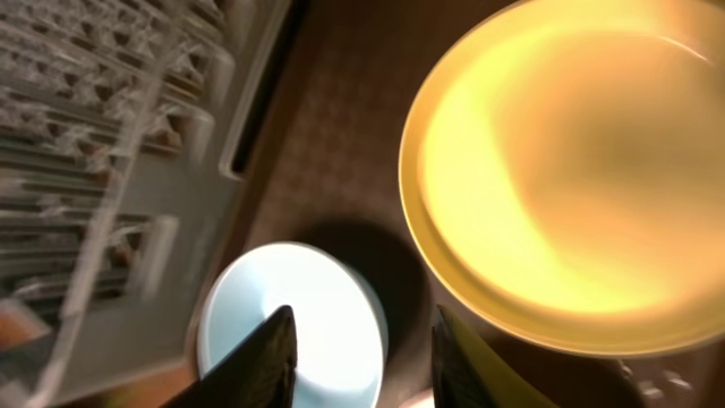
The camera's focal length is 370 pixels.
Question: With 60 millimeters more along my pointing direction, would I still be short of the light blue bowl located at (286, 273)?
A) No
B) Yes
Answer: B

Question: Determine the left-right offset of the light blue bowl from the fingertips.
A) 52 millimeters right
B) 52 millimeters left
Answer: B

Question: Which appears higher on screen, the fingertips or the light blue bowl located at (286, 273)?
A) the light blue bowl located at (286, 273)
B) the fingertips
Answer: A

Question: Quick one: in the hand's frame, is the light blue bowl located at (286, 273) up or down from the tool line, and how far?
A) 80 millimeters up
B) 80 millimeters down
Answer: B

